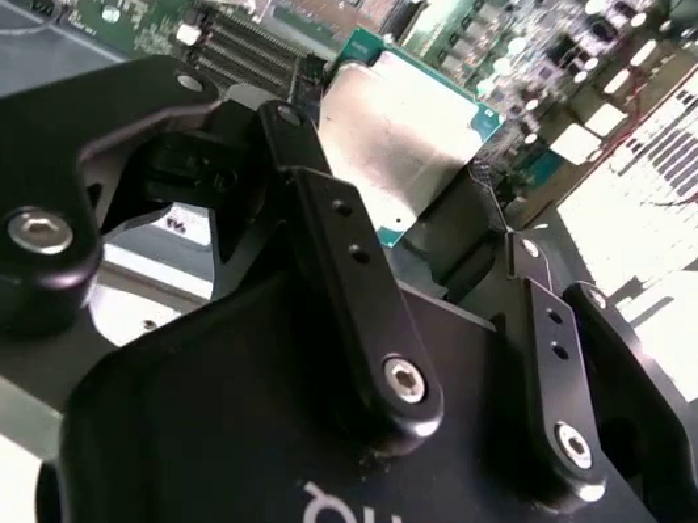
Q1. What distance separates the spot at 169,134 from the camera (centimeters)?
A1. Relative to the camera, the spot at 169,134 sits at a depth of 10.2 cm.

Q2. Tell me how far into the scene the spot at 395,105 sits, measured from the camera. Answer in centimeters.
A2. In camera coordinates, the spot at 395,105 has a depth of 14.4 cm.

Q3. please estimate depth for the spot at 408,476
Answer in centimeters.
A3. The spot at 408,476 lies at roughly 6.8 cm from the camera.

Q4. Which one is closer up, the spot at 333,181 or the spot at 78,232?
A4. Of the spot at 333,181 and the spot at 78,232, the camera is closer to the spot at 78,232.

